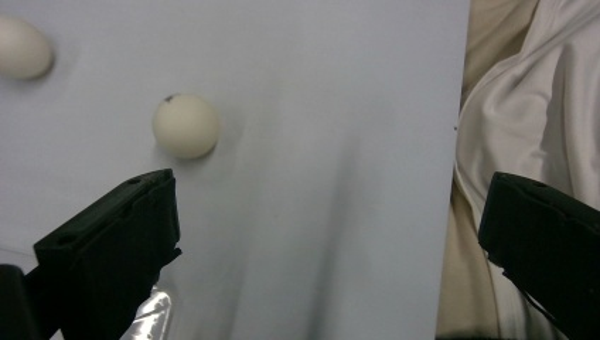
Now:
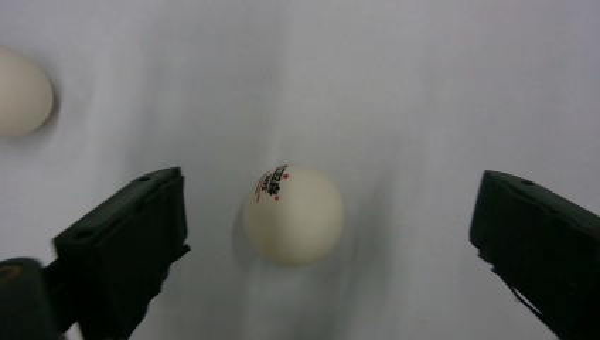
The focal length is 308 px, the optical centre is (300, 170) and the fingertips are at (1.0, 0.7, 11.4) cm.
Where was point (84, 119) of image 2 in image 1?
[68, 75]
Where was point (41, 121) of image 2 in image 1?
[39, 69]
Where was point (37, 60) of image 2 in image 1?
[46, 36]
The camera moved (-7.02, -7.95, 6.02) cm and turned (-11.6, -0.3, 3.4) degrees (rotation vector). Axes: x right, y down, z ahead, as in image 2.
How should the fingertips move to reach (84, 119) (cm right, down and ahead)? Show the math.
Same point in image 1: (68, 75)
Lens distortion: small
With the camera's turn undone = (68, 75) rotated by (11.6, 0.3, -3.4) degrees = (44, 17)
Parallax in y = 17 - 119 = -102 px
Pixels from centre = 17 - 170 = -153 px
Depth = (focal length · move down - pixels from centre · move ahead) / parallax = (308 · (-7.95) - (-153) · 6.02) / (-102) = (-2448.6 - (-921.06)) / (-102) = -1527.54 / (-102) = 15.0 cm
Right of the camera = (x - centre x) · depth / focal length = (84 - 300) · 15.0 / 308 = -10.5 cm
Down from the camera = (y - centre y) · depth / focal length = (119 - 170) · 15.0 / 308 = -2.5 cm
Offset = (right, down, depth) - fingertips = (-10.5, -2.5, 15.0) - (1.0, 0.7, 11.4) = (-11.5, -3.2, 3.6) cm
Between the fingers? no
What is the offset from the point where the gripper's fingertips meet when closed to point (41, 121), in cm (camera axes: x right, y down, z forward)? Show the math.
Same point in image 1: (39, 69)
Lens distortion: small
With the camera's turn undone = (39, 69) rotated by (11.6, 0.3, -3.4) degrees = (11, 12)
Parallax in y = 12 - 121 = -109 px
Pixels from centre = 12 - 170 = -158 px
Depth = (focal length · move down - pixels from centre · move ahead) / parallax = (308 · (-7.95) - (-158) · 6.02) / (-109) = (-2448.6 - (-951.16)) / (-109) = -1497.44 / (-109) = 13.7 cm
Right of the camera = (x - centre x) · depth / focal length = (41 - 300) · 13.7 / 308 = -11.5 cm
Down from the camera = (y - centre y) · depth / focal length = (121 - 170) · 13.7 / 308 = -2.2 cm
Offset = (right, down, depth) - fingertips = (-11.5, -2.2, 13.7) - (1.0, 0.7, 11.4) = (-12.5, -2.9, 2.3) cm
Between the fingers? no
